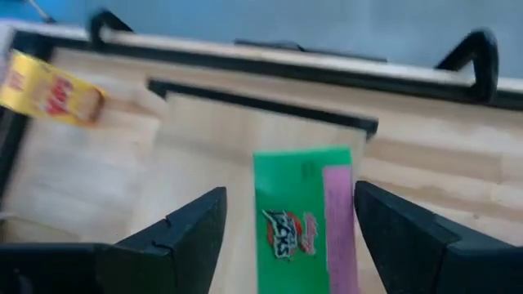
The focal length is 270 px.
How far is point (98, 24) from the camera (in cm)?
45.5
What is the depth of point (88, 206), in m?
0.430
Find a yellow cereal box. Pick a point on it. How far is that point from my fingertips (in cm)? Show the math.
Where the fingertips would meet: pixel (291, 192), depth ~ 10.9 cm
Yellow cereal box: pixel (42, 93), depth ~ 36.7 cm
Forward = object depth - fingertip depth = 36.7 - 10.9 = 25.8 cm
Right of the fingertips ~ -32.3 cm
Down from the fingertips ~ -9.4 cm
Straight-line distance = sqrt(forward**2 + right**2 + down**2) = sqrt(25.8**2 + (-32.3)**2 + (-9.4)**2) = 42.4 cm
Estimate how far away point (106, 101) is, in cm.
46.0
